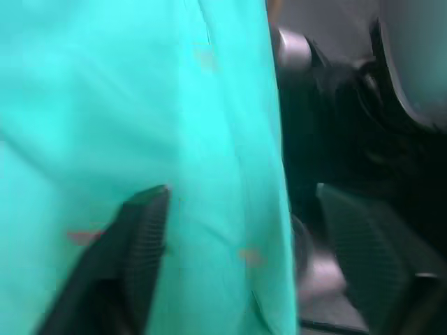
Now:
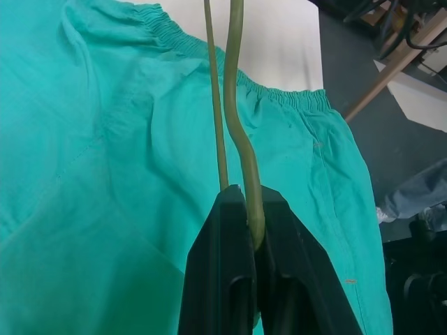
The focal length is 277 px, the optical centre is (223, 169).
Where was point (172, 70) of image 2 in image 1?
out of view
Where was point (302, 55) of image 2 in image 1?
out of view
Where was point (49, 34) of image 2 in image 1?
out of view
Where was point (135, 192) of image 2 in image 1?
out of view
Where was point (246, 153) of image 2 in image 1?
moved
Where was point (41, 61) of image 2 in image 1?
out of view
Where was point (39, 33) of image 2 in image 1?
out of view
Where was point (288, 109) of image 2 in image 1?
out of view
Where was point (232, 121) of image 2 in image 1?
moved
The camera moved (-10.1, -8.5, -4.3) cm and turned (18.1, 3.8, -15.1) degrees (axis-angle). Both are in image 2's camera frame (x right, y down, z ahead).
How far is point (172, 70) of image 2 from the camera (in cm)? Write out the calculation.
In image 1: out of view, so can't triangulate
Depth by eye ~ 25.3 cm
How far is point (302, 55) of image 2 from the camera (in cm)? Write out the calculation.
In image 1: out of view, so can't triangulate
Depth by eye ~ 40.6 cm
